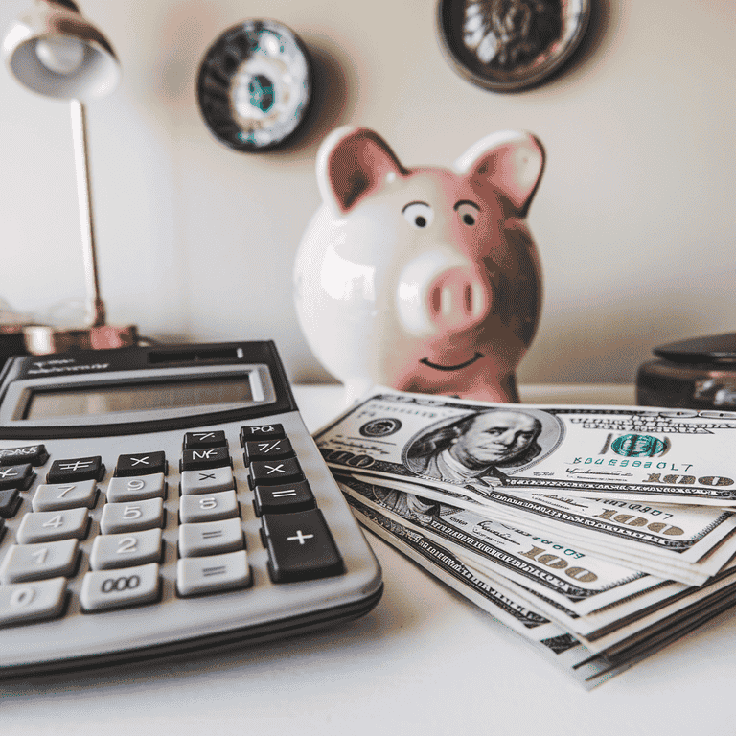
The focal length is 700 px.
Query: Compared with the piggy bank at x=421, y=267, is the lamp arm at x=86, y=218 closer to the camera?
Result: No
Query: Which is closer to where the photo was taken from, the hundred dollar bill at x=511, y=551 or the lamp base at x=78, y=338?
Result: the hundred dollar bill
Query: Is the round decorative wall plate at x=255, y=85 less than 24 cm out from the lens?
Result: No
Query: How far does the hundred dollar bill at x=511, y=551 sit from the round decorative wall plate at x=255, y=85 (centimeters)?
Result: Around 46.8 cm.
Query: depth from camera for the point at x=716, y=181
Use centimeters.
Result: About 56.7 cm.
